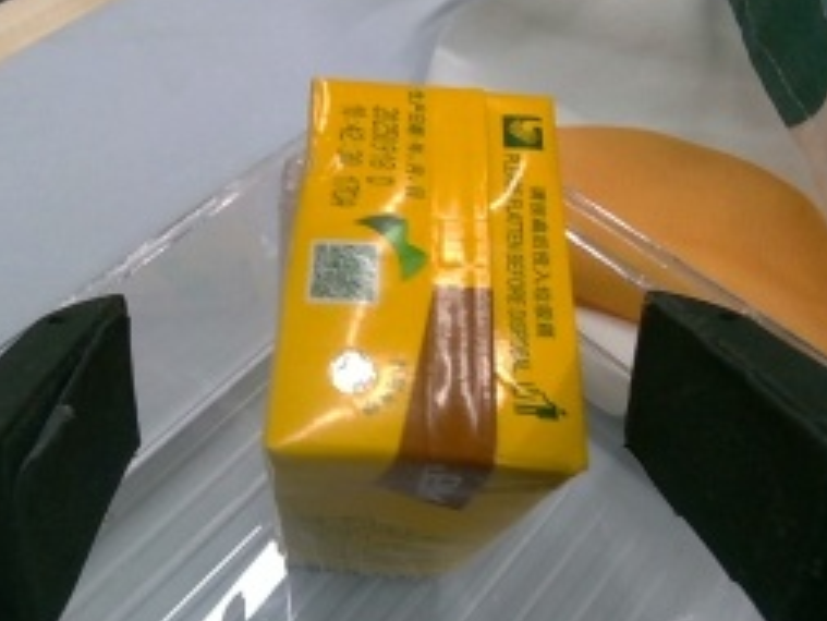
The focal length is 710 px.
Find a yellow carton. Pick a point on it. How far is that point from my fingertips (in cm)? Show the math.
Where the fingertips would meet: at (375, 338), depth ≈ 11.4 cm
Yellow carton: at (426, 436), depth ≈ 9.4 cm
Forward = object depth − fingertip depth = 9.4 − 11.4 = -2.0 cm
Right of the fingertips ≈ 0.5 cm
Down from the fingertips ≈ 1.2 cm
Total distance = √(forward² + right² + down²) = √((-2.0)² + 0.5² + 1.2²) = 2.4 cm
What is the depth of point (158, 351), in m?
0.223
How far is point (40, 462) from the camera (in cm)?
7.1
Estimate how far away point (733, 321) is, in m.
0.085
